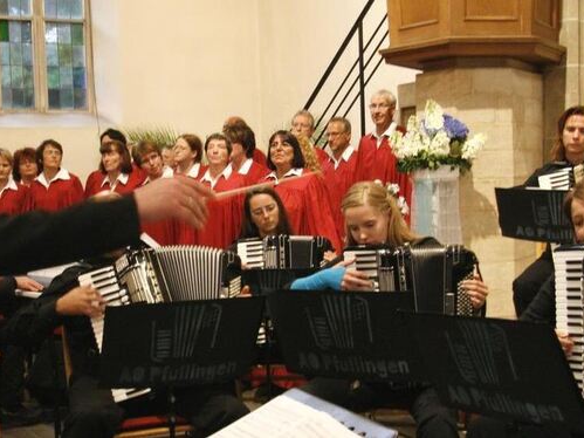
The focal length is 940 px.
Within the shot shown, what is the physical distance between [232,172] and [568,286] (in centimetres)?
431

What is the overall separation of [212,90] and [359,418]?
11.2 meters

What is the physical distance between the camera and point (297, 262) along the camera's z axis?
4.93 metres

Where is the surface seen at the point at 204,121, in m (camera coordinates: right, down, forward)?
(-1.18, -1.32, 12.68)

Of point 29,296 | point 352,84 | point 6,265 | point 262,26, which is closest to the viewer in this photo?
point 6,265

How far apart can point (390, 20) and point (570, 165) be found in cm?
245

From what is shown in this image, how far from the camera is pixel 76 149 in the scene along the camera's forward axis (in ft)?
39.7

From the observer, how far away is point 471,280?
375 centimetres

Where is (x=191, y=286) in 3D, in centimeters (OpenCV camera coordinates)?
(-43, 29, 401)

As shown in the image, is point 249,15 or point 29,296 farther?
point 249,15

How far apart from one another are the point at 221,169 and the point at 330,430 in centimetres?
551

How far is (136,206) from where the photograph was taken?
57.4 inches

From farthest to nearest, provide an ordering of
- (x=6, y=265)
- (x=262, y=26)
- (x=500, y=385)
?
(x=262, y=26), (x=500, y=385), (x=6, y=265)

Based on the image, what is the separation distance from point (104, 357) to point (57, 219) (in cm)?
213

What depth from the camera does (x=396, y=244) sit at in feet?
13.2

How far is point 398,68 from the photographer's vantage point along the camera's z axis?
1008cm

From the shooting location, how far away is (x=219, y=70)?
12.9 metres

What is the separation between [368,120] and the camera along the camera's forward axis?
1066cm

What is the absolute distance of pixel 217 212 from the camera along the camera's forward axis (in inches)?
286

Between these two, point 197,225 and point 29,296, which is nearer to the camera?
point 197,225

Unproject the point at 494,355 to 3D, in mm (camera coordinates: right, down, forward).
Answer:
(611, 411, 2841)

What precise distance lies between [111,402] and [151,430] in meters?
0.46

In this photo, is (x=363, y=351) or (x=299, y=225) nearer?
(x=363, y=351)
